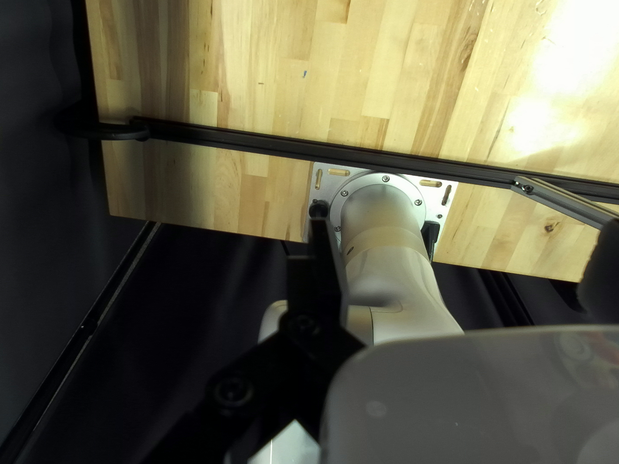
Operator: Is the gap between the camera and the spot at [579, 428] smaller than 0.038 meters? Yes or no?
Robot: No.
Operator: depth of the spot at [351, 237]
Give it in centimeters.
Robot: About 50.6 centimeters.
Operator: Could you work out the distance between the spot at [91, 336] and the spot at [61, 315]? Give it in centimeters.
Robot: About 8.7 centimeters.
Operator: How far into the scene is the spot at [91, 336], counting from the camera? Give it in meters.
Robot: About 0.751 meters.
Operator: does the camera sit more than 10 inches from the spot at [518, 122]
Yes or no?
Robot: Yes.
